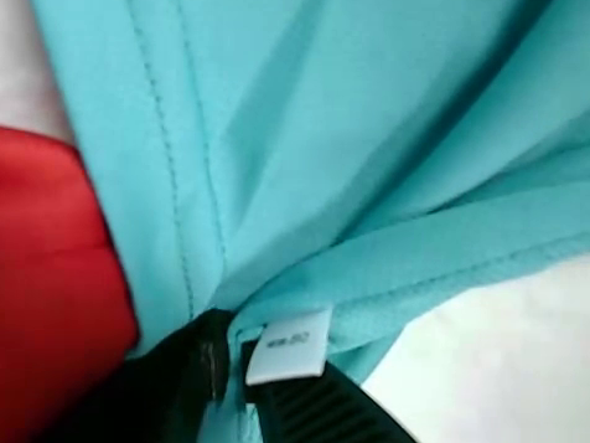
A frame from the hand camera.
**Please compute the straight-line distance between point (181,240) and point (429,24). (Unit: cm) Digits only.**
6.5

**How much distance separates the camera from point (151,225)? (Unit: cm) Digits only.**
11.5

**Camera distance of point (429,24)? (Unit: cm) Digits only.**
11.1

